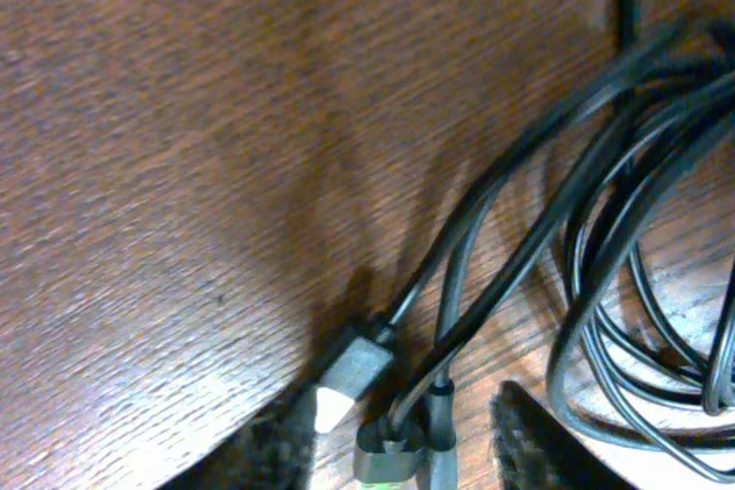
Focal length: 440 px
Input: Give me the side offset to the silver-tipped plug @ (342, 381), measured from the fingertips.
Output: left: 0.015 metres
